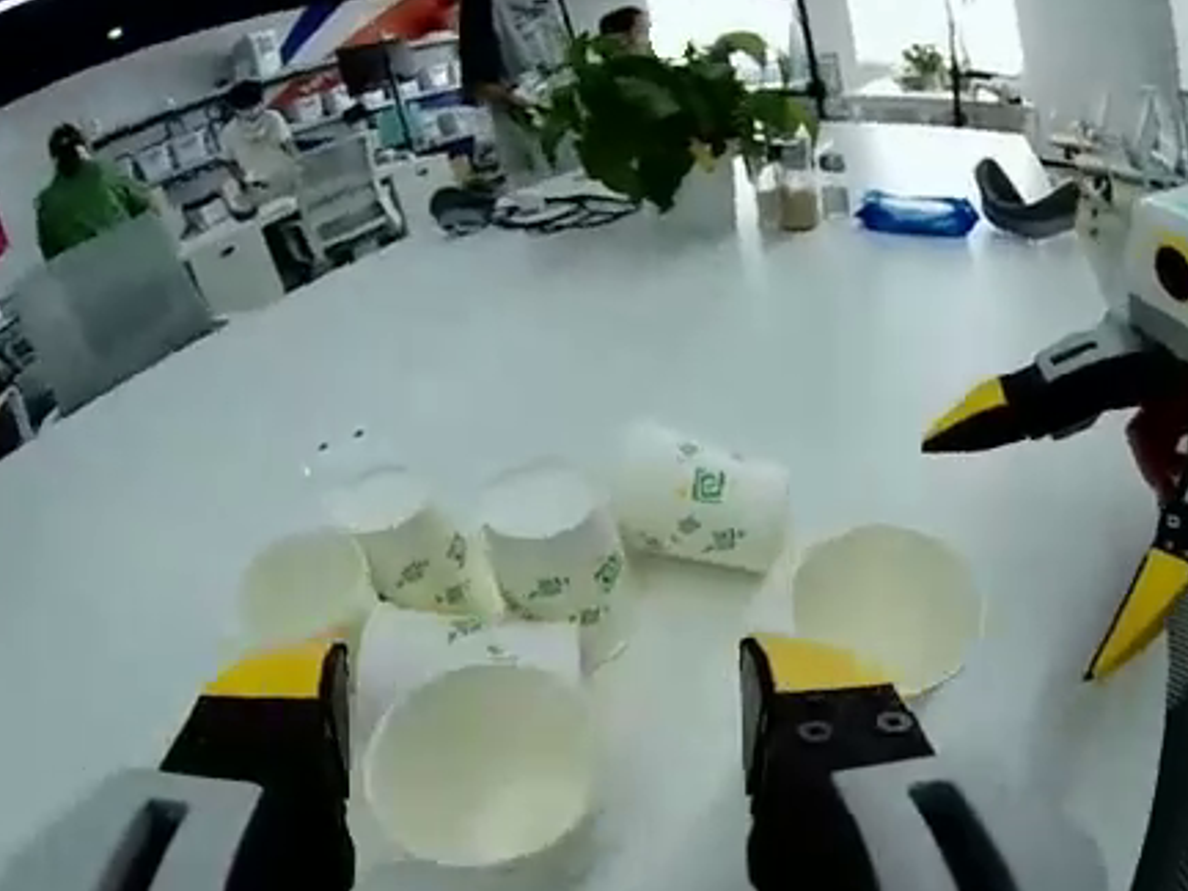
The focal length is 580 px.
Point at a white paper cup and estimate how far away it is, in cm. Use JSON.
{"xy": [554, 540], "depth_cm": 22.2}
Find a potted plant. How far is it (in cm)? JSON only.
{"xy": [655, 127], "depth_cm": 67.8}
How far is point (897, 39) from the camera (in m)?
3.925
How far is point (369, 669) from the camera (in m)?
0.190
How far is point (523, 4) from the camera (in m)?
1.494
